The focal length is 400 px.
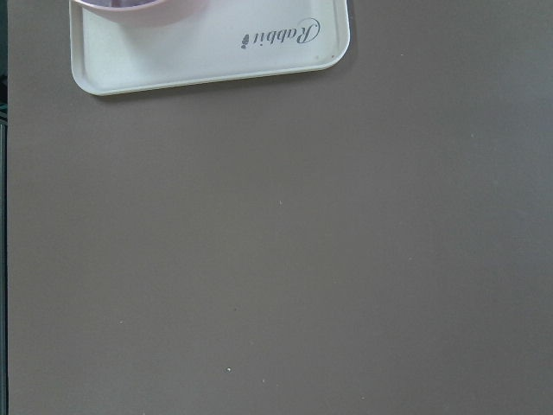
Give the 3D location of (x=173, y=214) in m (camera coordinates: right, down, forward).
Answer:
(-0.112, 0.005, 0.433)

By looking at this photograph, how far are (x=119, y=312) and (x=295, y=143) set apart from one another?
259mm

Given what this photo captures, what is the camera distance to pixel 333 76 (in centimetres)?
43.0

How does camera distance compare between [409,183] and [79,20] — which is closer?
[409,183]

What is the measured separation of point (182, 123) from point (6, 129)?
0.212 metres

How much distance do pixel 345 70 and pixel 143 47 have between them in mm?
224

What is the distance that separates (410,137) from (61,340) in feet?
1.408

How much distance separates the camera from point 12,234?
17.53 inches

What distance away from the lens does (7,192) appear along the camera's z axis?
0.456 metres

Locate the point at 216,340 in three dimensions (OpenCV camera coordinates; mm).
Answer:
(-63, 136, 419)

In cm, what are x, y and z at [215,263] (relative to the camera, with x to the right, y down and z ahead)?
(-6.5, 5.6, 42.5)

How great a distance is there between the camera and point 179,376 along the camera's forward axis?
0.419 meters

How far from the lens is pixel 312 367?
40.9 centimetres

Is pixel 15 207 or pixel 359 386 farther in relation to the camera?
pixel 15 207

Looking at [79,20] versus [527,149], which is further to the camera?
[79,20]

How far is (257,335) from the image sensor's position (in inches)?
16.36

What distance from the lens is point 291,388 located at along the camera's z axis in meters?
0.409

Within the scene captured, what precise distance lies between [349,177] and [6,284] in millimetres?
395

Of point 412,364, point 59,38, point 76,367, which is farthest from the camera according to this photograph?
point 59,38

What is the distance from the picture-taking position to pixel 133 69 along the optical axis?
1.453ft

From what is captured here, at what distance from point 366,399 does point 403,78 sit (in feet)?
1.089

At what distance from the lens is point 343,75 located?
429 mm

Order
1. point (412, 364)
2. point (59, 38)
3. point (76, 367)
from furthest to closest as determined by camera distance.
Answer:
point (59, 38) → point (76, 367) → point (412, 364)
